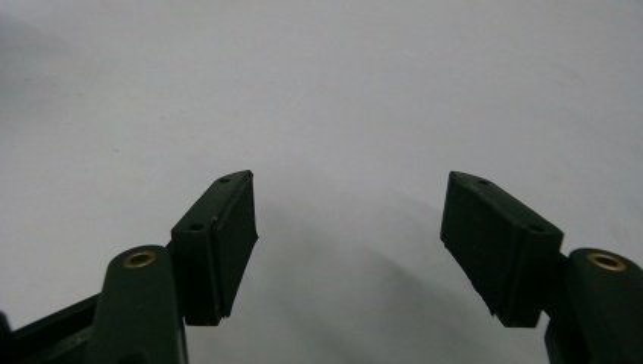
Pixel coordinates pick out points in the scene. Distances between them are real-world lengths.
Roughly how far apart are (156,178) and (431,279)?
0.375ft

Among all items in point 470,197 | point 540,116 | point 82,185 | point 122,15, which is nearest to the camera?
point 470,197

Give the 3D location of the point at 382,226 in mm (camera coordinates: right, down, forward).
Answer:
(24, 17, 125)

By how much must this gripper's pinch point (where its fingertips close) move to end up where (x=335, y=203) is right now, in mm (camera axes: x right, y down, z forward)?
(-3, 2, 19)

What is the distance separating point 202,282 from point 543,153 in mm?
156

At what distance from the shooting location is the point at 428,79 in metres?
0.18

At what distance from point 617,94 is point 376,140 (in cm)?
14.2

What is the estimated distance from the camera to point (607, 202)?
135 millimetres

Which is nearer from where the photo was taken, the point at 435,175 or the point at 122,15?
the point at 435,175

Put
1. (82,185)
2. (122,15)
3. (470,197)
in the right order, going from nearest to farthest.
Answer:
1. (470,197)
2. (82,185)
3. (122,15)

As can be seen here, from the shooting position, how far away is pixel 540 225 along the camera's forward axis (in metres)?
0.07

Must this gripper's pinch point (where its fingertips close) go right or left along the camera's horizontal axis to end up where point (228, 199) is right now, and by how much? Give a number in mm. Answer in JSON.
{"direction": "left", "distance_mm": 31}

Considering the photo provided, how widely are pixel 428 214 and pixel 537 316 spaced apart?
6.3 centimetres

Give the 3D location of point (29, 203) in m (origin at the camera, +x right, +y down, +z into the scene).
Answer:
(-0.114, 0.009, 0.128)

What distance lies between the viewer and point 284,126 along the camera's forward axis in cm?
15.8

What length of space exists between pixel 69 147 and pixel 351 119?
129 millimetres

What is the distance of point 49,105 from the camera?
6.43 inches

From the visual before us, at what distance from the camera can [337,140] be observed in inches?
6.01

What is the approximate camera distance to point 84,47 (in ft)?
0.64

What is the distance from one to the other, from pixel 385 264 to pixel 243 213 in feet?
0.18

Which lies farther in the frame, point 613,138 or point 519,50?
point 519,50

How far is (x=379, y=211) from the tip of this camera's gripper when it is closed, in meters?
0.02

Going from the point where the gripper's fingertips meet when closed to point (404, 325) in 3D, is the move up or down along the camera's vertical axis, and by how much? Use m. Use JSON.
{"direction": "down", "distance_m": 0.039}

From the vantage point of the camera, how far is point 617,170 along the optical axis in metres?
0.15

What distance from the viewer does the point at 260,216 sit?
0.13 meters

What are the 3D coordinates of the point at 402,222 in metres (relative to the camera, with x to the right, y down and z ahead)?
(0.031, 0.016, 0.127)

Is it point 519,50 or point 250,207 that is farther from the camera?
point 519,50
